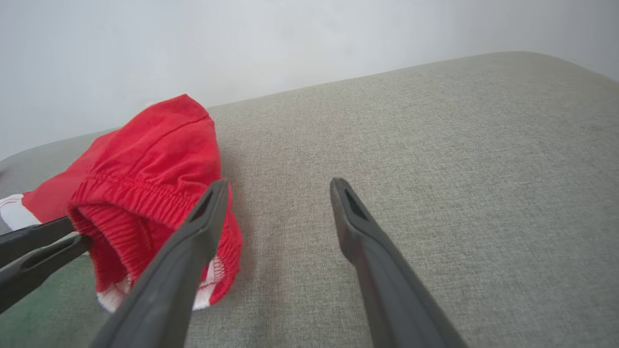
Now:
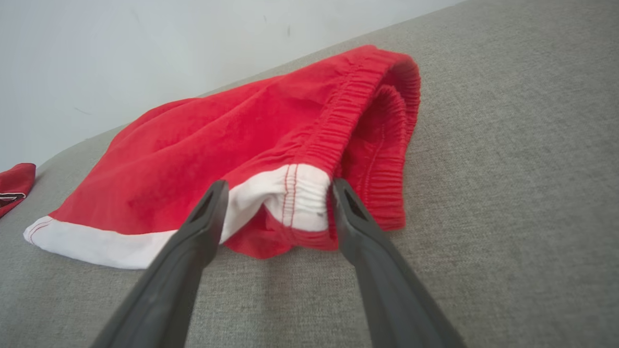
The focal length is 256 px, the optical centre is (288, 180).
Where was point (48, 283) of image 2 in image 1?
hidden
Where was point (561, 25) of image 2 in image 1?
[460, 101]
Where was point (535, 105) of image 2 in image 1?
[428, 157]
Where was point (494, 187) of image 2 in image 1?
[391, 211]
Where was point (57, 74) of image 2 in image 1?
[28, 74]
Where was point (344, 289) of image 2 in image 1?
[282, 277]
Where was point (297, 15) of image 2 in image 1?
[272, 58]
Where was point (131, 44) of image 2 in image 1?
[113, 58]
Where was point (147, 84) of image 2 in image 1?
[123, 96]
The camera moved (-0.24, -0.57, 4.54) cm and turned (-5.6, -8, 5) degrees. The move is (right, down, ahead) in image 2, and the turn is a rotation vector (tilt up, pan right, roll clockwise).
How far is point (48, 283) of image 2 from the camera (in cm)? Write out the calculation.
Same point in image 1: hidden, so can't triangulate
Depth ≈ 20.4 cm
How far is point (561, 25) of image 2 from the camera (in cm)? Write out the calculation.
Same point in image 1: (460, 101)
Lens distortion: too large to triangulate
Depth ≈ 17.8 cm
